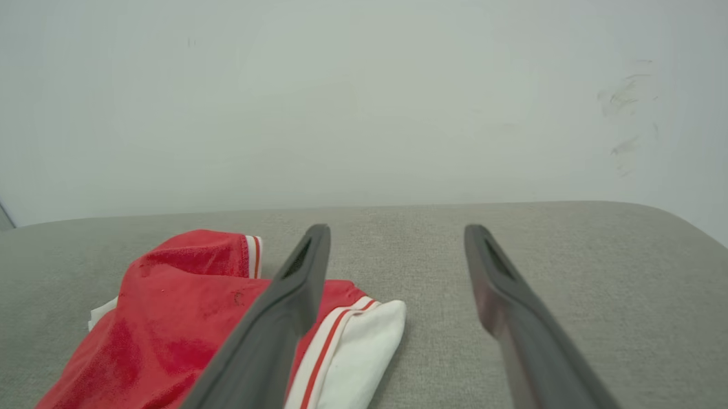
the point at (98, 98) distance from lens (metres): 0.695
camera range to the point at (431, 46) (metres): 0.557
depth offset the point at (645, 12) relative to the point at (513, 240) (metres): 0.118
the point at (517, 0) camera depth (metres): 0.510
